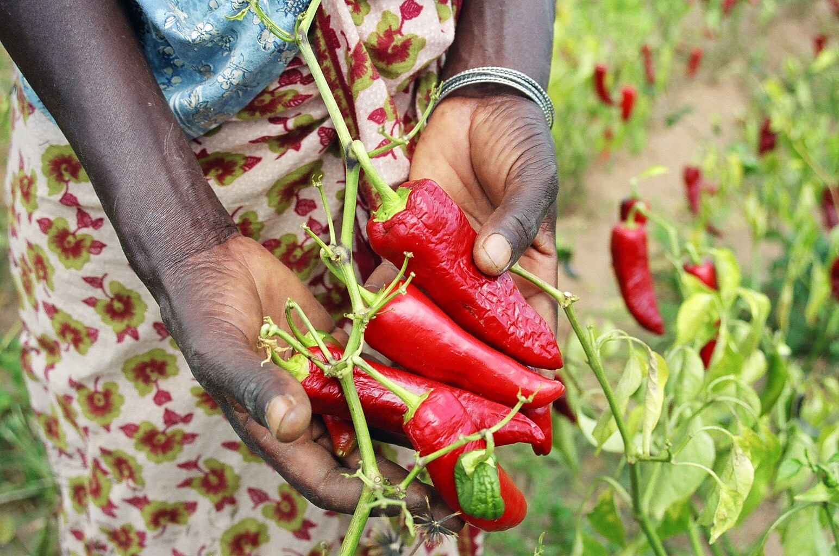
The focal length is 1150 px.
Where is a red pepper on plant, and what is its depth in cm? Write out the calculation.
Position in the image: (451, 352)
Opposite edges: (376, 315), (552, 401)
Size in the image = sqrt((552 - 376)^2 + (401 - 315)^2) = 196 px
Actual size ≈ 10.3 cm
Distance = focal length * actual size / size in the image = 1150 * 10.3 / 196 = 60.4 cm
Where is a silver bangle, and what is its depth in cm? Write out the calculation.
Position in the image: (501, 80)
Opposite edges: (445, 80), (550, 97)
Size in the image = sqrt((550 - 445)^2 + (97 - 80)^2) = 106 px
Actual size ≈ 6.1 cm
Distance = focal length * actual size / size in the image = 1150 * 6.1 / 106 = 66.2 cm
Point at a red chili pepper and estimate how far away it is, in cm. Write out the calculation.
Position in the image: (395, 408)
Opposite edges: (292, 373), (541, 431)
Size in the image = sqrt((541 - 292)^2 + (431 - 373)^2) = 256 px
Actual size ≈ 13.1 cm
Distance = focal length * actual size / size in the image = 1150 * 13.1 / 256 = 58.8 cm
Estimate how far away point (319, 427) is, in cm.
58.2
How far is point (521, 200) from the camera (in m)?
0.584
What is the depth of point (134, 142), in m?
0.568
